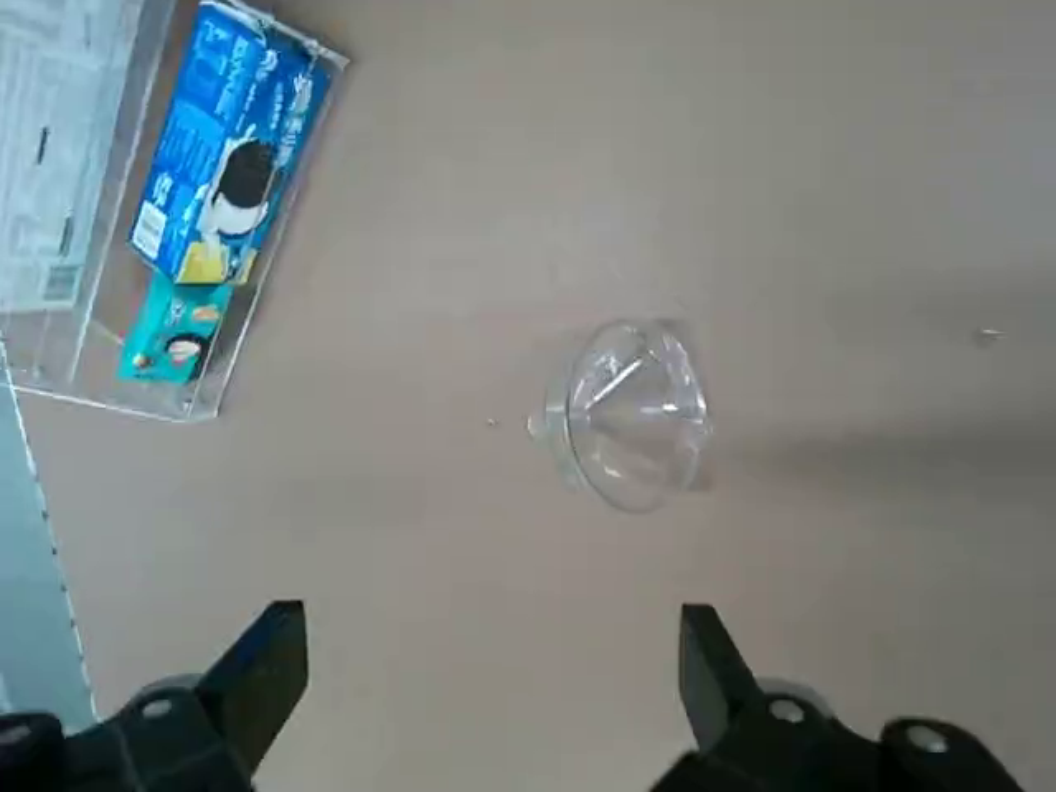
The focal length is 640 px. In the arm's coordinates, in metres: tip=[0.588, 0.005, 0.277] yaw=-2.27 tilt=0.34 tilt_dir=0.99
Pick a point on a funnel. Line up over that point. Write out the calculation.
Funnel: at (624, 428)
Where the gripper would land: (667, 415)
Offset right in the image ≈ -0.029 m
Offset up in the image ≈ -0.011 m
Image right, in the arm's axes = (cos(yaw), sin(yaw)) = (cos(-2.27), sin(-2.27)) = (-0.644, -0.765)
Image up, in the arm's axes = (-sin(yaw), cos(yaw)) = (0.765, -0.644)
Move = offset right × image right + offset up × image up = -0.029 × (-0.644, -0.765) + (-0.011) × (0.765, -0.644) = (0.010, 0.029) m
New position = tip + move = (0.588, 0.005) + (0.010, 0.029) = (0.598, 0.034) m
Distance to move = √(0.010² + 0.029²) = 0.031 m
Already lined up (within 0.02 m)? 0.031 ≥ 0.02, so no
